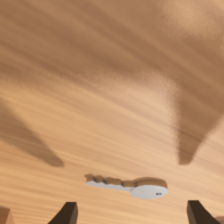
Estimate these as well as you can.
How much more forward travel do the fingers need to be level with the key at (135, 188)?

1.6 cm

